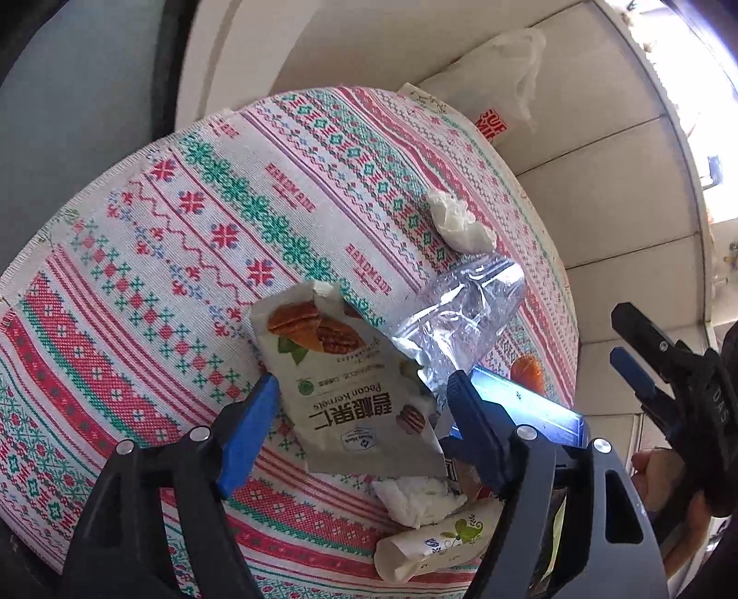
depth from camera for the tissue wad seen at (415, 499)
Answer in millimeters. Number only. 139
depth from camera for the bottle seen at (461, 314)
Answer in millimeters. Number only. 165
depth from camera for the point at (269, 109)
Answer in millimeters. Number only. 162
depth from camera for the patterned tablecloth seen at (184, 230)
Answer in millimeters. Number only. 124
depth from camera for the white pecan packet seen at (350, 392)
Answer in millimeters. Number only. 118
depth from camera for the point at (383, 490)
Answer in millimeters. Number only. 145
